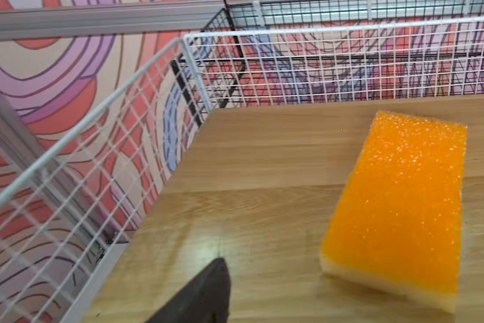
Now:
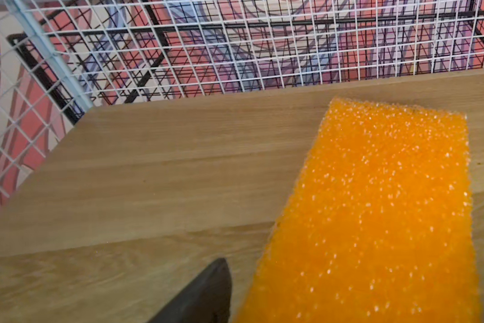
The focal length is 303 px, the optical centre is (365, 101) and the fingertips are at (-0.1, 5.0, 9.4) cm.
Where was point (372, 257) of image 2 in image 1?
[402, 199]
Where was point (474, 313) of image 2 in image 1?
[456, 235]
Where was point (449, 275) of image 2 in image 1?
[444, 214]
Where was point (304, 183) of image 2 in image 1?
[362, 160]
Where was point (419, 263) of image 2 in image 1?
[429, 204]
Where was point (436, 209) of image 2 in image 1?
[440, 178]
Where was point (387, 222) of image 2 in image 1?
[411, 183]
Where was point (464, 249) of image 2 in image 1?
[454, 200]
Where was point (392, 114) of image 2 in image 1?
[417, 123]
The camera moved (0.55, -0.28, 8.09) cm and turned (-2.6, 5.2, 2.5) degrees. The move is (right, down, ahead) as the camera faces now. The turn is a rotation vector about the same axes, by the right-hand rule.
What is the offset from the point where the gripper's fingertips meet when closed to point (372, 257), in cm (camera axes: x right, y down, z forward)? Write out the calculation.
Match in image 1: (402, 199)
Lens distortion: small
With the camera's turn undone = (402, 199) rotated by (2.6, -5.2, -2.5) degrees = (378, 182)
Shift in y = 182 − 257 = -75 px
Pixels from centre = 182 − 101 = 81 px
Depth = (focal length × move down − pixels from centre × move ahead) ÷ shift = (303 × (-0.28) − 81 × 8.09) ÷ (-75) = (-84.84 − 655.29) ÷ (-75) = -740.13 ÷ (-75) = 9.9 cm
Right of the camera ≈ 0.2 cm
Down from the camera ≈ 4.8 cm
Offset = (right, down, depth) − fingertips = (0.2, 4.8, 9.9) − (-0.1, 5.0, 9.4) = (0.3, -0.2, 0.5) cm
Between the fingers? maybe
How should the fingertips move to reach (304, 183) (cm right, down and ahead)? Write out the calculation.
Match in image 1: (362, 160)
Lens distortion: small
With the camera's turn undone = (362, 160) rotated by (2.6, -5.2, -2.5) degrees = (337, 147)
Shift in y = 147 − 183 = -36 px
Pixels from centre = 147 − 101 = 46 px
Depth = (focal length × move down − pixels from centre × move ahead) ÷ shift = (303 × (-0.28) − 46 × 8.09) ÷ (-36) = (-84.84 − 372.14) ÷ (-36) = -456.98 ÷ (-36) = 12.7 cm
Right of the camera ≈ -2.5 cm
Down from the camera ≈ 3.2 cm
Offset = (right, down, depth) − fingertips = (-2.5, 3.2, 12.7) − (-0.1, 5.0, 9.4) = (-2.4, -1.8, 3.3) cm
Between the fingers? no
